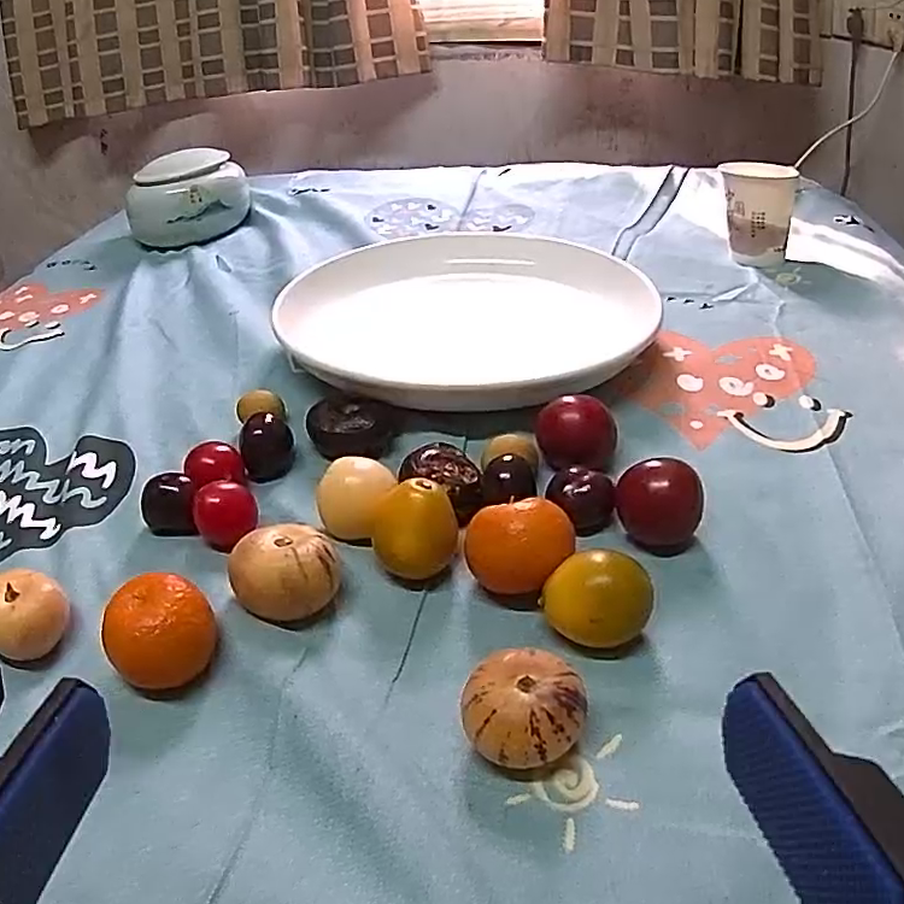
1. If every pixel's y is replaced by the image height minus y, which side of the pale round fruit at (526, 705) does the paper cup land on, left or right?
Right
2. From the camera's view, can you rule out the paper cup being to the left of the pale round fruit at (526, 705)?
Yes
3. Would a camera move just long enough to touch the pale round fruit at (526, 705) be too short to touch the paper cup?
Yes
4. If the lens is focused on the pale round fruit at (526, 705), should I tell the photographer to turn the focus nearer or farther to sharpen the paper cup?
Farther
